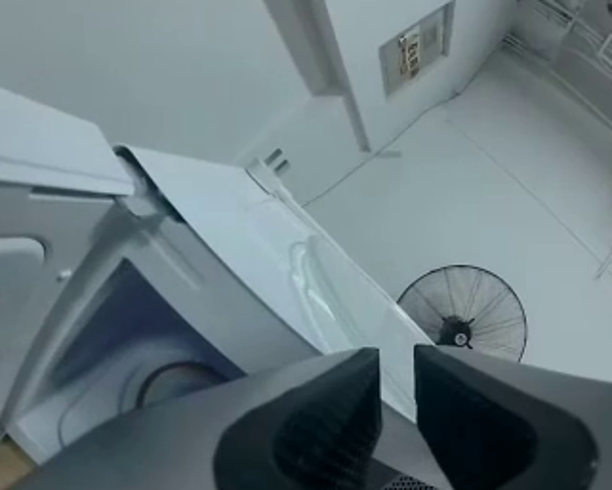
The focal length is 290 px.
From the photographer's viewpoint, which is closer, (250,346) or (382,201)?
(250,346)

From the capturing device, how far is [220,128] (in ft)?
3.948

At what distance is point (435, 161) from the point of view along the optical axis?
5.672 ft

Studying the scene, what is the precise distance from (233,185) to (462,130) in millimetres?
2006

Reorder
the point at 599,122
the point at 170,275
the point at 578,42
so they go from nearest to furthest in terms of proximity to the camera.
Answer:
1. the point at 170,275
2. the point at 578,42
3. the point at 599,122

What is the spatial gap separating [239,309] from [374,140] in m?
1.802

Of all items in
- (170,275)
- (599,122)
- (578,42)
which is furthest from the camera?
(599,122)

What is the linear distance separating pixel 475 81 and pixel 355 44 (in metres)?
1.339

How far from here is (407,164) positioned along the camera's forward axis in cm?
178.7

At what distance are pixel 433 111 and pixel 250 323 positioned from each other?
2127 mm

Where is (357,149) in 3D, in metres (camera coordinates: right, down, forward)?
(0.316, -0.617, 1.779)

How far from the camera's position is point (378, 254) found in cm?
179.0

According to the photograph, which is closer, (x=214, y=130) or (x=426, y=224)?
(x=214, y=130)

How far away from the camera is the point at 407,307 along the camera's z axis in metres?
1.478

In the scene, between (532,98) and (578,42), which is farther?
(532,98)

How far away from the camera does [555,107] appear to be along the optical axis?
4.695 ft

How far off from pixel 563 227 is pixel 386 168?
4.241 ft

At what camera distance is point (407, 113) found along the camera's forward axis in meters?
1.671

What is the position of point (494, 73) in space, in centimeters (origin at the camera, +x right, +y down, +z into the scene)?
(138.9, -132.3, 162.6)

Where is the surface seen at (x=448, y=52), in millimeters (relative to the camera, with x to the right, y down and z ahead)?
(811, -1177, 1348)

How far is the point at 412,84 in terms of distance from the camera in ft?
4.748

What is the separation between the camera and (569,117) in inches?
54.61

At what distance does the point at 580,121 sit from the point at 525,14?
36.50 inches
